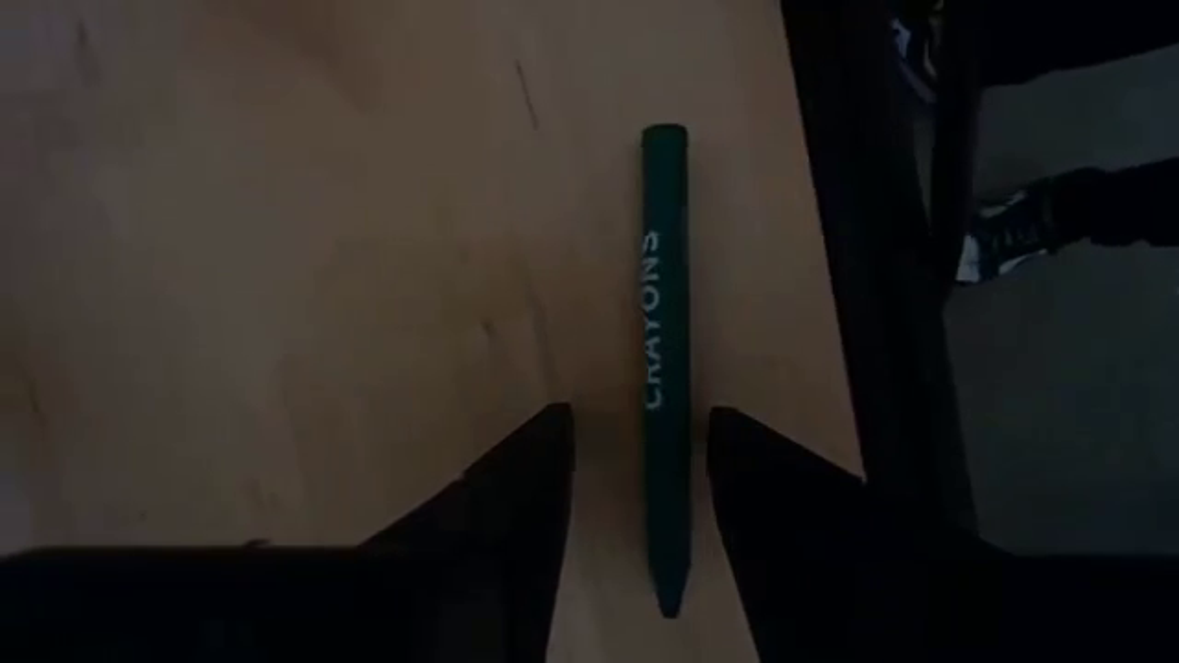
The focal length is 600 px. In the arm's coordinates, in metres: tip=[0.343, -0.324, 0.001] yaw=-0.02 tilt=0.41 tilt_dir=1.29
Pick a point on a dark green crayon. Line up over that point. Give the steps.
Dark green crayon: at (664, 332)
Where the gripper would land: (648, 440)
Gap right in the image: about 0.003 m
Gap up in the image: about 0.020 m
Image right, in the arm's axes = (cos(yaw), sin(yaw)) = (cos(-0.02), sin(-0.02)) = (1.000, -0.020)
Image up, in the arm's axes = (-sin(yaw), cos(yaw)) = (0.020, 1.000)
Move = gap right * image right + gap up * image up = 0.003 * (1.000, -0.020) + 0.020 * (0.020, 1.000) = (0.003, 0.020) m
New position = tip + move = (0.343, -0.324) + (0.003, 0.020) = (0.346, -0.304) m
Length of the move = sqrt(0.003^2 + 0.020^2) = 0.02022 m
Lined up before moving (within 0.02 m)? 0.02022 >= 0.02, so no
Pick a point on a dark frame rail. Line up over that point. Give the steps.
Dark frame rail: at (866, 238)
Where the gripper would land: (648, 440)
Gap right in the image: about 0.043 m
Gap up in the image: about 0.038 m
Image right, in the arm's axes = (cos(yaw), sin(yaw)) = (cos(-0.02), sin(-0.02)) = (1.000, -0.020)
Image up, in the arm's axes = (-sin(yaw), cos(yaw)) = (0.020, 1.000)
Move = gap right * image right + gap up * image up = 0.043 * (1.000, -0.020) + 0.038 * (0.020, 1.000) = (0.044, 0.037) m
New position = tip + move = (0.343, -0.324) + (0.044, 0.037) = (0.387, -0.287) m
Length of the move = sqrt(0.044^2 + 0.037^2) = 0.057 m
Lined up before moving (within 0.02 m)? 0.057 >= 0.02, so no
